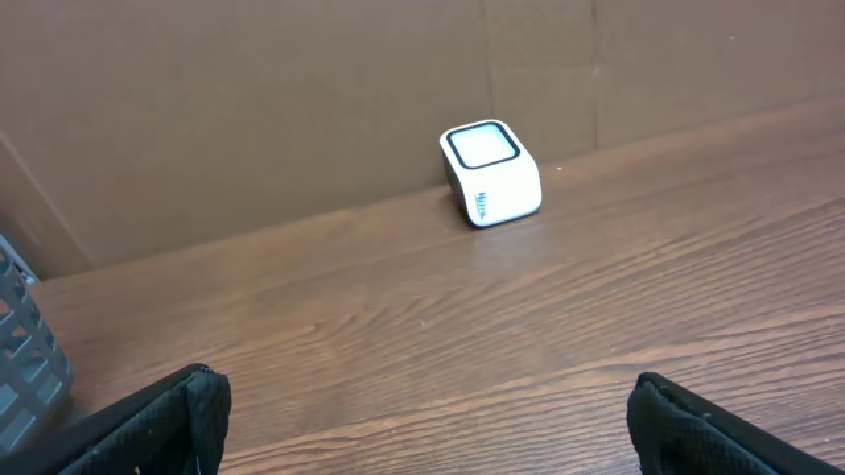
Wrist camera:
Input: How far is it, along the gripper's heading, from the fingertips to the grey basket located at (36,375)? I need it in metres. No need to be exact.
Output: 0.16 metres
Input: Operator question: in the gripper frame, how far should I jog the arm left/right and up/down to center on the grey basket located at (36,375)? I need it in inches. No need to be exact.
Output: left by 11 inches; down by 6 inches
